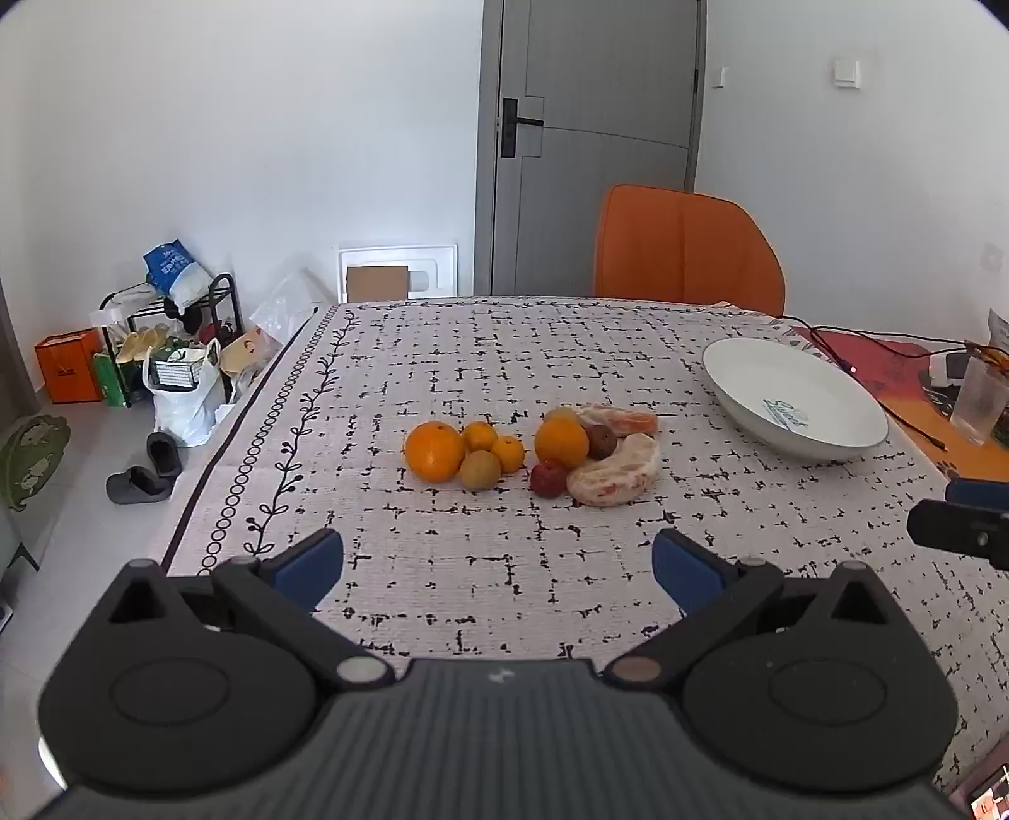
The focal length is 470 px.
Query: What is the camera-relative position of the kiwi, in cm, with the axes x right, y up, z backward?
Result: (-1.3, -3.2, -30.1)
